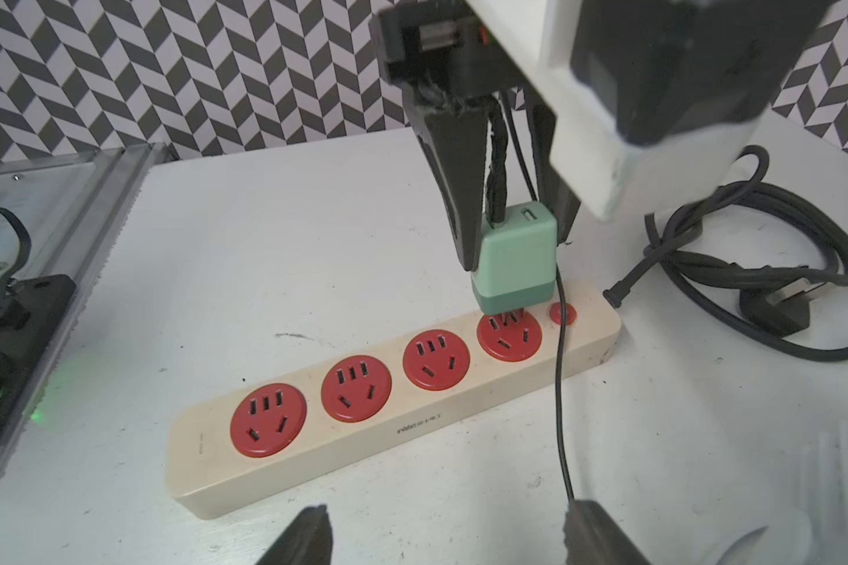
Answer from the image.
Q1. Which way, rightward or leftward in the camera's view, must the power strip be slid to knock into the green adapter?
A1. rightward

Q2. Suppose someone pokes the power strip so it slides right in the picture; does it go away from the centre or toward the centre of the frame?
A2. toward the centre

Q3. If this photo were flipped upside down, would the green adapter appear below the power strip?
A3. yes

